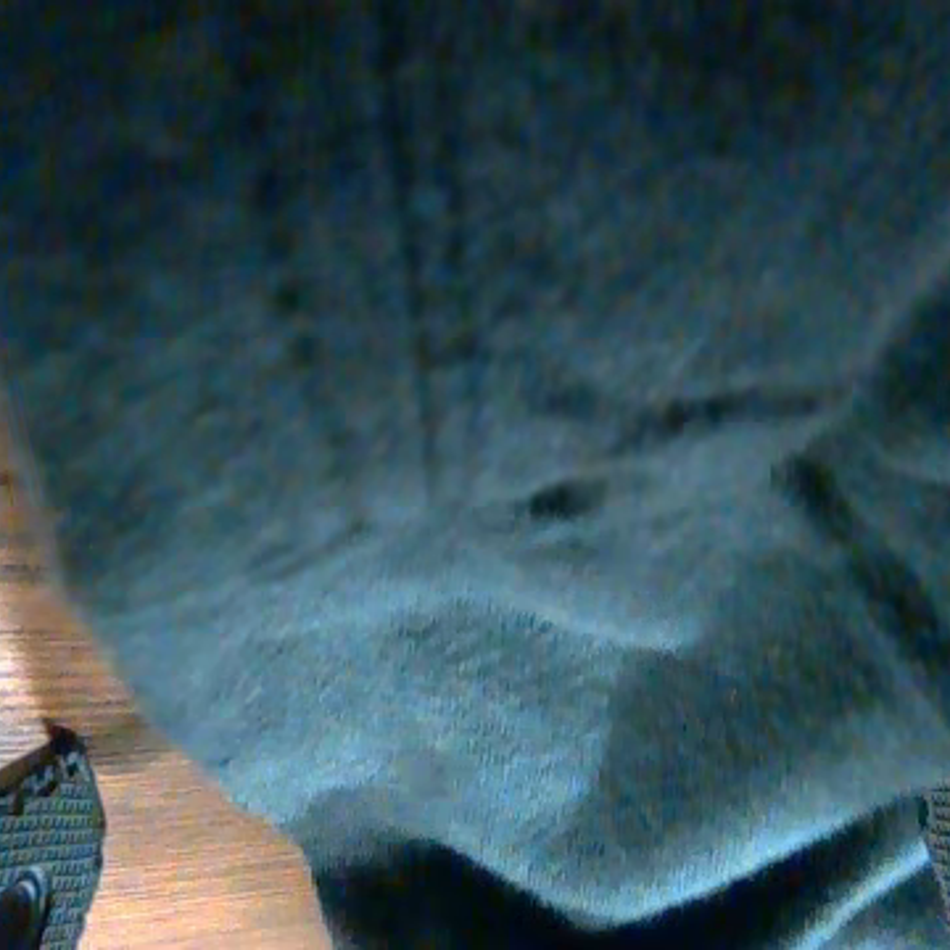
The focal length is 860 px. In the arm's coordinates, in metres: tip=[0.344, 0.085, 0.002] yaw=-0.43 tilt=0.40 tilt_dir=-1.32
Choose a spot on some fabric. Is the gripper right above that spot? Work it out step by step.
Fabric: pixel (682, 381)
Spot straight below the gripper: (491, 716)
Error right in the picture ≈ 0.018 m
Error up in the picture ≈ 0.044 m
Picture right, in the arm's axes = (cos(yaw), sin(yaw)) = (cos(-0.43), sin(-0.43)) = (0.909, -0.417)
Picture up, in the arm's axes = (-sin(yaw), cos(yaw)) = (0.417, 0.909)
Move = error right * picture right + error up * picture up = 0.018 * (0.909, -0.417) + 0.044 * (0.417, 0.909) = (0.035, 0.032) m
Goal = tip + move = (0.344, 0.085) + (0.035, 0.032) = (0.379, 0.117) m
Distance to move = sqrt(0.035^2 + 0.032^2) = 0.047 m
Lined up (within 0.02 m)? 0.047 >= 0.02, so no
